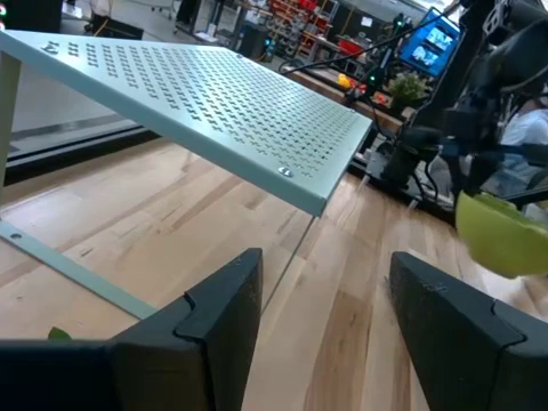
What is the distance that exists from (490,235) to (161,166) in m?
0.408

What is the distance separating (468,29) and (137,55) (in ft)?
1.886

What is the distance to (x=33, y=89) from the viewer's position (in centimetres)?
263.9

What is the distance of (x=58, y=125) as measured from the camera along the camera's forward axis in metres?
2.374

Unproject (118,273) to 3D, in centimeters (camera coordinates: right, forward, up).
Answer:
(-12.7, 30.9, -5.6)

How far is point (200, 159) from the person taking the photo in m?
0.546

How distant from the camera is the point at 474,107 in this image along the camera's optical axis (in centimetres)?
44.1

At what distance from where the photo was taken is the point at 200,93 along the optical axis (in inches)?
11.49

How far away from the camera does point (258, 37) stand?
12.491ft

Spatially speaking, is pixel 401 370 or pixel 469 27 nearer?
pixel 401 370

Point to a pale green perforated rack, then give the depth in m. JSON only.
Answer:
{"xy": [191, 104], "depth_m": 0.259}

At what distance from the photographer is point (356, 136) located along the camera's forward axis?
1.200 ft

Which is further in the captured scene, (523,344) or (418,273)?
(418,273)

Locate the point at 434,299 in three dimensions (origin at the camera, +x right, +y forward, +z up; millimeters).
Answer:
(34, 77, -20)

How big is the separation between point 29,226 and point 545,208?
86.5 cm

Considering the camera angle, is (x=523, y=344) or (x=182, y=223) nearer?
(x=523, y=344)

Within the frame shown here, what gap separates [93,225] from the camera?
0.347 metres

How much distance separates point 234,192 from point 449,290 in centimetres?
43.1
